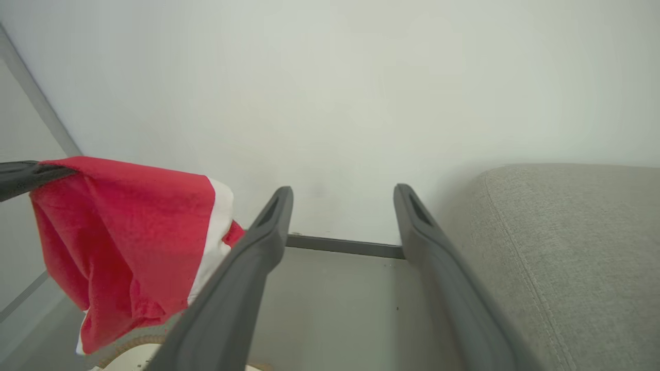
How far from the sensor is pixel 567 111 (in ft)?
1.164

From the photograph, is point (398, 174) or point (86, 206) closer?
point (86, 206)

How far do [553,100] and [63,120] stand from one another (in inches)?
37.31

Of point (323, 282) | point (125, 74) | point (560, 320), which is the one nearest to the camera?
point (560, 320)

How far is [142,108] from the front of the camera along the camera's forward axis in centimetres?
50.4

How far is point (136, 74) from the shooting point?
18.08 inches

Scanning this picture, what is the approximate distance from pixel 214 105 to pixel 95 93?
270 millimetres

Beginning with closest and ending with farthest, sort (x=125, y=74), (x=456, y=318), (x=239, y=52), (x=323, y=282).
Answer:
(x=456, y=318) → (x=239, y=52) → (x=125, y=74) → (x=323, y=282)

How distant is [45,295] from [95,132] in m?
0.392

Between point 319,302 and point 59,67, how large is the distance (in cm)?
71.9

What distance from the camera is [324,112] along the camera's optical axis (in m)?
0.436

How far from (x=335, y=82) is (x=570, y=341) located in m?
0.393

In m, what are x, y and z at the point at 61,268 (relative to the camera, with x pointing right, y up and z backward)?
(-0.237, -0.073, -0.217)

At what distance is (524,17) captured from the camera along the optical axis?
302 millimetres

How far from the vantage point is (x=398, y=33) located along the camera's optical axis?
1.125ft

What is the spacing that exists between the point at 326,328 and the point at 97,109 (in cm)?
66.4

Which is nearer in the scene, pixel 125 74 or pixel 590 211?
pixel 590 211

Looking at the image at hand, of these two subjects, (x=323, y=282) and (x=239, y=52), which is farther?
(x=323, y=282)

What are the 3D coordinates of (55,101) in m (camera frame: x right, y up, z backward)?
(-0.597, 0.186, -0.531)

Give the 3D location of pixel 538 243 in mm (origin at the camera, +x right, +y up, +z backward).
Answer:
(206, -57, -246)

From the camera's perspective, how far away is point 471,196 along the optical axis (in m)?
0.357

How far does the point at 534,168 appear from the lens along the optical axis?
1.121 feet

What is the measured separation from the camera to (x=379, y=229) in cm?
58.2
